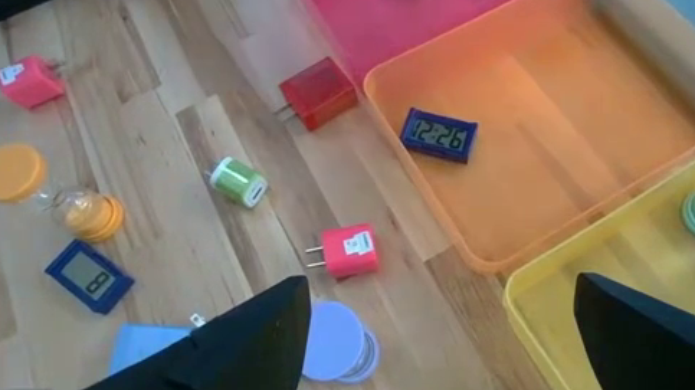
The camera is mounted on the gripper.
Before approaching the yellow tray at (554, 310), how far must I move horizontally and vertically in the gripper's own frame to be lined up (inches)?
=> Right 4.1 inches, then down 5.6 inches.
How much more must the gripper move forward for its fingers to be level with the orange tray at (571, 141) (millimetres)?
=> Around 311 millimetres.
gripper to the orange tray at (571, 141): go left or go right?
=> Right.
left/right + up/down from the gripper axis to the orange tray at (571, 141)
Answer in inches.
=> Right 5.3 inches, then down 1.2 inches.
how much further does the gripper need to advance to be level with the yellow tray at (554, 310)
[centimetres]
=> Around 21.4 centimetres.
